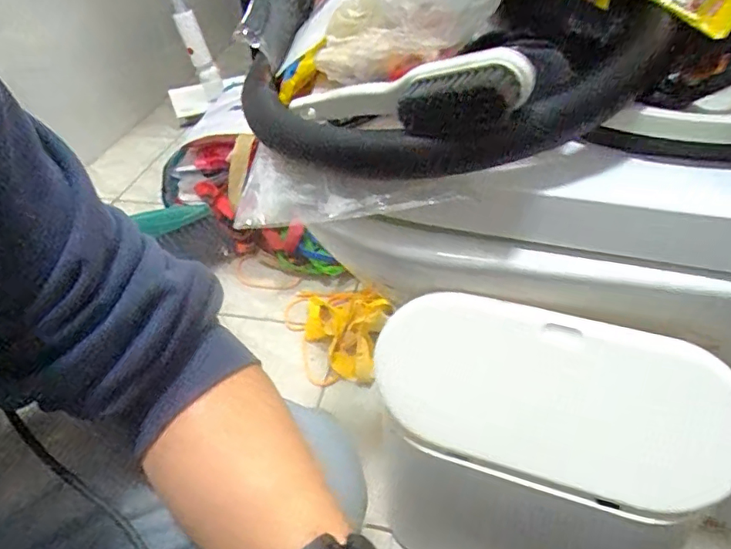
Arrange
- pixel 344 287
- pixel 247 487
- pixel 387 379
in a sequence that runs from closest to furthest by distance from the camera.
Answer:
1. pixel 247 487
2. pixel 387 379
3. pixel 344 287

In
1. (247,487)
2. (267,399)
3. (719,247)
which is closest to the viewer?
(247,487)

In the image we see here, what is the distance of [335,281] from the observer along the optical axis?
0.944m

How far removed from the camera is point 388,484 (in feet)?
1.663

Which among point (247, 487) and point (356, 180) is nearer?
point (247, 487)

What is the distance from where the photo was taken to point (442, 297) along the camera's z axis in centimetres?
43.8

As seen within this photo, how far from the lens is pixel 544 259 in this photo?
411 millimetres

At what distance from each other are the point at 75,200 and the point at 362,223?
0.208 metres

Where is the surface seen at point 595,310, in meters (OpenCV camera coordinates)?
(0.173, 0.027, 0.405)

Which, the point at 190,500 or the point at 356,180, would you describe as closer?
the point at 190,500

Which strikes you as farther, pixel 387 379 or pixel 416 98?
pixel 387 379

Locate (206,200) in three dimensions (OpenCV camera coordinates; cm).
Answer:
(-30.5, -14.2, 103.3)

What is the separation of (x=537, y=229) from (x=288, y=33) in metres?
0.303

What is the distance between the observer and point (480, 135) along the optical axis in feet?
1.123

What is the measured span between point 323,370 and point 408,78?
0.543 m

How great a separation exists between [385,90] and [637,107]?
0.178 m

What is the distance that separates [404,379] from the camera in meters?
0.453

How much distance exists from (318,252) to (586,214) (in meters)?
0.604

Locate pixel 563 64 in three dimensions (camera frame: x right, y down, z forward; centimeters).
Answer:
(14.9, -15.8, 40.5)

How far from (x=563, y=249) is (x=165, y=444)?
0.300 meters

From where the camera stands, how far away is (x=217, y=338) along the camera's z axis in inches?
13.57

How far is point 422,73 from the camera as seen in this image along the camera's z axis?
0.361 metres

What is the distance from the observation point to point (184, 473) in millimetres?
301
